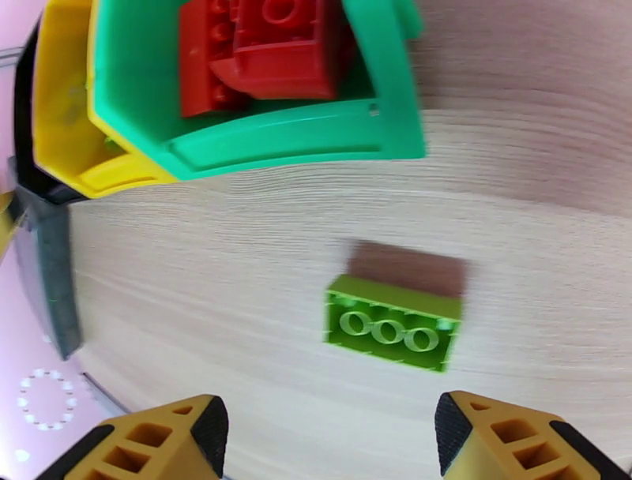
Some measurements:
Measured sideways from the fingers, the position of the green lego located at (396,324) is 2.9 centimeters right.
Projected onto the approach axis, the distance from the fingertips to the yellow bin located at (73,151) comes to 13.4 centimeters.
In the left-right direction, the yellow bin located at (73,151) is displaced from the claw by 18.8 centimeters left.
